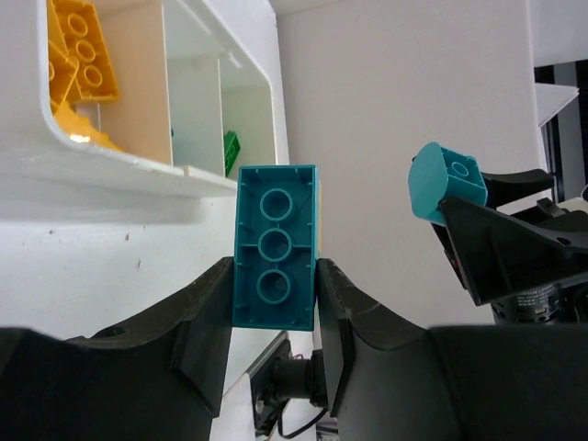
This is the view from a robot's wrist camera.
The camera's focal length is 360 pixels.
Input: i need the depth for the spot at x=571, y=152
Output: The spot at x=571, y=152 sits about 321.3 cm away.
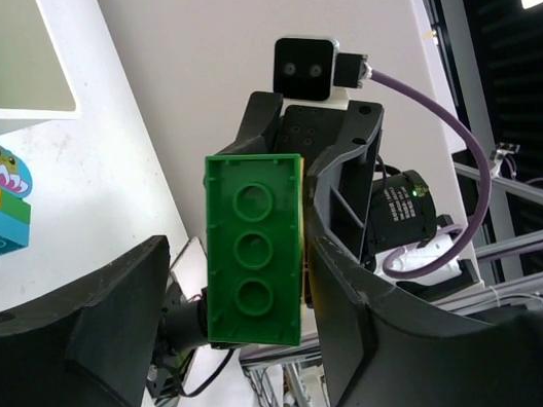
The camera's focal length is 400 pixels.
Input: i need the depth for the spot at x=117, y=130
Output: The spot at x=117, y=130 sits about 61.4 cm away.
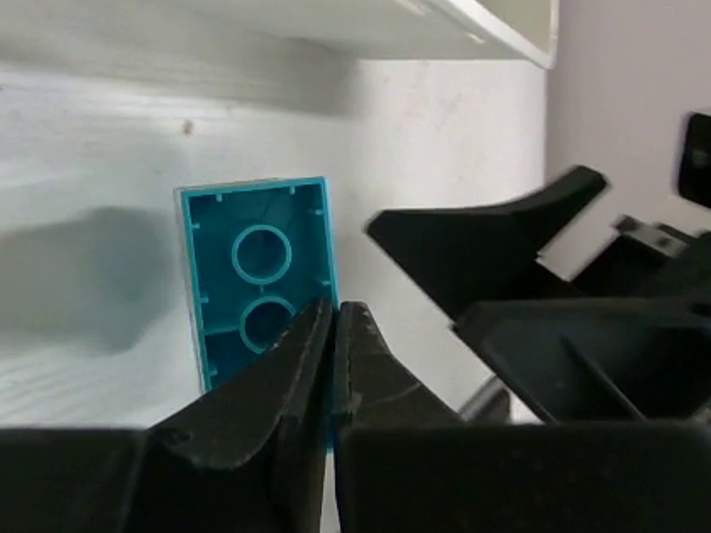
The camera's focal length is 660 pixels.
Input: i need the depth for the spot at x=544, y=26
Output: The spot at x=544, y=26 sits about 29.9 cm away.
